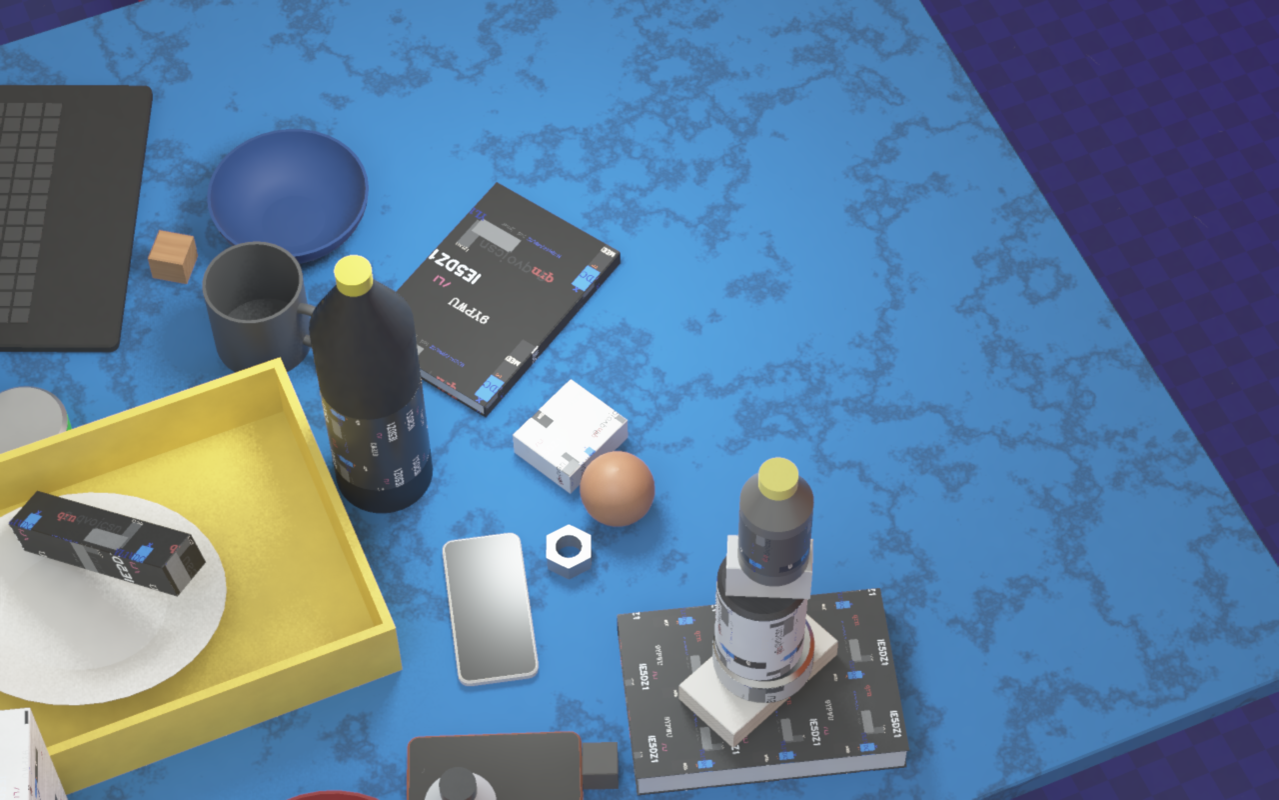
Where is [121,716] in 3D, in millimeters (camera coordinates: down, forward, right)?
(271, 2418, -444)

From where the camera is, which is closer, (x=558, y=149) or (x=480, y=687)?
(x=480, y=687)

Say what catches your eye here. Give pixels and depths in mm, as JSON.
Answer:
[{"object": "nut", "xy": [565, 540], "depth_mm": 2501}, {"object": "box", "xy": [570, 435], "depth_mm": 2539}]

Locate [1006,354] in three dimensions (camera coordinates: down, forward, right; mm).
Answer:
(-42, 2620, 341)

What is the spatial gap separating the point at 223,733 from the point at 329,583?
168mm

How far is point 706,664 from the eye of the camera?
2.379 meters

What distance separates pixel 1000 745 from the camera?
240.0 centimetres

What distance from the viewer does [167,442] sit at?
100.52 inches

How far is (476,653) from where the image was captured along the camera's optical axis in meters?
2.443

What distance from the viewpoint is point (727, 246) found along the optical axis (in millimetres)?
2691

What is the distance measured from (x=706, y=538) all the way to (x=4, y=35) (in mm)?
1745

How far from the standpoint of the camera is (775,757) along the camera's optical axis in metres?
2.359

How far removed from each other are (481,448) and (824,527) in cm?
32.1

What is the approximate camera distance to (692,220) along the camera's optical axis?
270.8 centimetres

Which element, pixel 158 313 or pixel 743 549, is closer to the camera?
pixel 743 549

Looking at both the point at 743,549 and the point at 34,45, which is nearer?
the point at 743,549

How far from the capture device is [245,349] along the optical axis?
8.441ft

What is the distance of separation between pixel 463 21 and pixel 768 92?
321 millimetres
